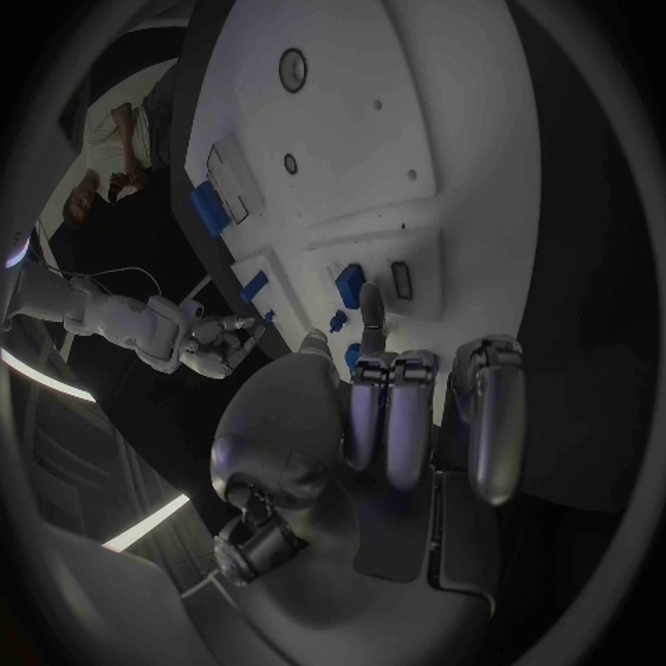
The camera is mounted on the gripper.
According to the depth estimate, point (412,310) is 12.6 centimeters from the camera.
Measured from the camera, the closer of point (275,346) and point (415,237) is point (415,237).
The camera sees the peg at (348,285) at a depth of 12.8 centimeters.
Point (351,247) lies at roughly 12.7 centimeters from the camera.
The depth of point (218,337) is 32.8 centimeters.
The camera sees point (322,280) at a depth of 17.3 centimeters.
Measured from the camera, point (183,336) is 26.9 centimeters away.
